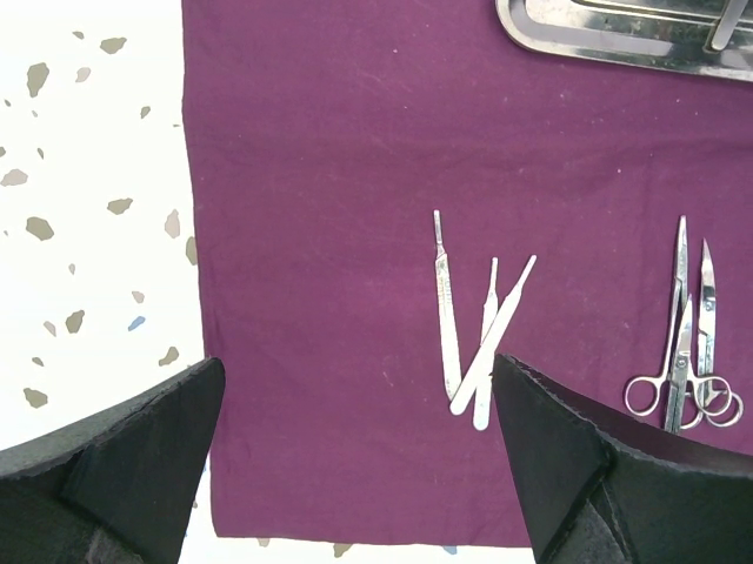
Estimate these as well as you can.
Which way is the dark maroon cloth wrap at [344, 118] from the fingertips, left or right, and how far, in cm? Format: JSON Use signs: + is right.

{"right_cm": -1.7}

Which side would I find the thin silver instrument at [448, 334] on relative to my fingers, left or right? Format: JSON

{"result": "right"}

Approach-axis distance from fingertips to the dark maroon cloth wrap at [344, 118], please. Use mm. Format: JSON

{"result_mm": 206}

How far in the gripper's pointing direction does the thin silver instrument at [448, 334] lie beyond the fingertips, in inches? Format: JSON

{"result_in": 4.3}

